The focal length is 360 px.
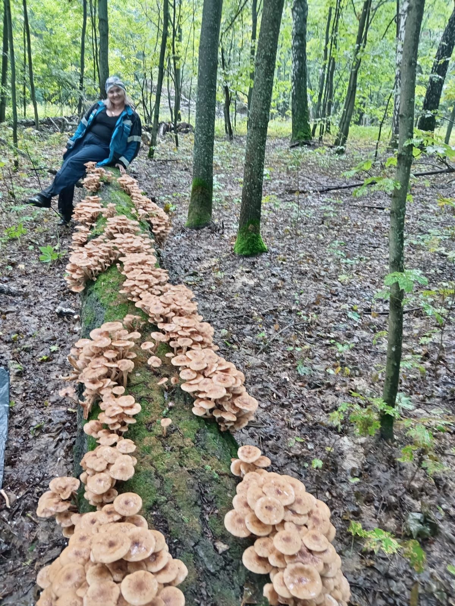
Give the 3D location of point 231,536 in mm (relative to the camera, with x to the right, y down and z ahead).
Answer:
(22, 1284, 1956)

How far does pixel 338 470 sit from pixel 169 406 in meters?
1.64

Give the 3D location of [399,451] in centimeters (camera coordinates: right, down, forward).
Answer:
(155, 134, 323)

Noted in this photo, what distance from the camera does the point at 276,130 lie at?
2344cm

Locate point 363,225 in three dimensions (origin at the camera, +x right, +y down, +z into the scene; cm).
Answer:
(313, -178, 820)

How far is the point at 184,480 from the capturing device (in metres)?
2.22

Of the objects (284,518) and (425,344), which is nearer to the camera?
(284,518)

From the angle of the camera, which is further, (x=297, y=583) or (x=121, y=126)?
(x=121, y=126)

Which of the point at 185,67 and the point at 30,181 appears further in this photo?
the point at 185,67

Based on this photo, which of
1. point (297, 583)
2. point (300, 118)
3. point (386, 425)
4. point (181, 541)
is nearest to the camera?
point (297, 583)

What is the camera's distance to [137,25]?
61.0 feet

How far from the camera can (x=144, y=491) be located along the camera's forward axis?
2105mm

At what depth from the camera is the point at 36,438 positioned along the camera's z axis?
11.4 ft

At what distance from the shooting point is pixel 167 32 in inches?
514

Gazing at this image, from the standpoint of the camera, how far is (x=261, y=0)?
21.5 metres

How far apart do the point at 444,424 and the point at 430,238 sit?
16.3 ft

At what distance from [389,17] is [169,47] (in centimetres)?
1671

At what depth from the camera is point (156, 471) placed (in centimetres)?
222

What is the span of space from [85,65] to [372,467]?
94.8 ft

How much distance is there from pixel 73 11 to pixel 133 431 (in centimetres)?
2245

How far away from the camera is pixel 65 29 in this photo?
1909 cm

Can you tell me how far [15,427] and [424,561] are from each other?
12.0 feet

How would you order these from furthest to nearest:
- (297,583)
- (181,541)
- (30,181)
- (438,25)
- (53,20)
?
(438,25)
(53,20)
(30,181)
(181,541)
(297,583)
